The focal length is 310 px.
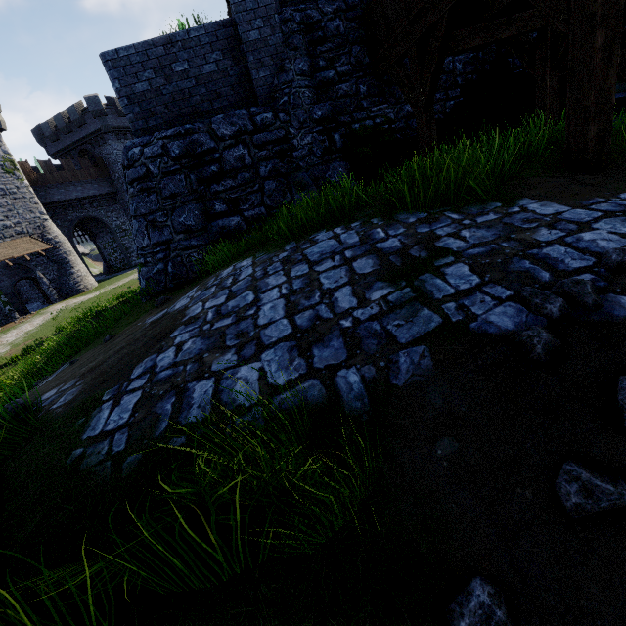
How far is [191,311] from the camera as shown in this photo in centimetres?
370

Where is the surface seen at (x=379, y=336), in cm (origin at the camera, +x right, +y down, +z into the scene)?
(46, 17, 220)

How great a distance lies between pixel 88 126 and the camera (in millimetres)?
33469

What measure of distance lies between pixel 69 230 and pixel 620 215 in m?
41.2

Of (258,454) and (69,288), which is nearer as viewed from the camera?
(258,454)

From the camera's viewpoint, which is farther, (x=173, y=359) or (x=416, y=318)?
(x=173, y=359)

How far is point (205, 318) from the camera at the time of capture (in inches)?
129

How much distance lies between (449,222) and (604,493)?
259 centimetres

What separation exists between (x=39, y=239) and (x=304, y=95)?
30413 mm

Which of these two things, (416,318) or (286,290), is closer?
(416,318)

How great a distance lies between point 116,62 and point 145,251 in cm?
453

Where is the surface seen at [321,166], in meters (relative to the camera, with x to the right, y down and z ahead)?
(0.22, -3.86, 8.26)

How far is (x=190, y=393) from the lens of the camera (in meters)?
2.26

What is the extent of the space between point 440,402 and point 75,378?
3.90 m

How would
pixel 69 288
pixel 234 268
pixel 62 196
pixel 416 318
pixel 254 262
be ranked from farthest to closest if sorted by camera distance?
1. pixel 62 196
2. pixel 69 288
3. pixel 234 268
4. pixel 254 262
5. pixel 416 318

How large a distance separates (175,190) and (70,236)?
33182 millimetres

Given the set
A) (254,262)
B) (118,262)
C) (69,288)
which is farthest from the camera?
(118,262)

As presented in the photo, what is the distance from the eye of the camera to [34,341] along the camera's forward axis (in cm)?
1573

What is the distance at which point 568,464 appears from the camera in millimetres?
1337

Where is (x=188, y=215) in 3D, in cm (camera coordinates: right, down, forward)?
(-306, -239, 769)

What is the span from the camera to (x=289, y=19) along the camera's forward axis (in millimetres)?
7660

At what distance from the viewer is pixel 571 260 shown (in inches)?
85.7

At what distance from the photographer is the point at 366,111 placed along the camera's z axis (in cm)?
852
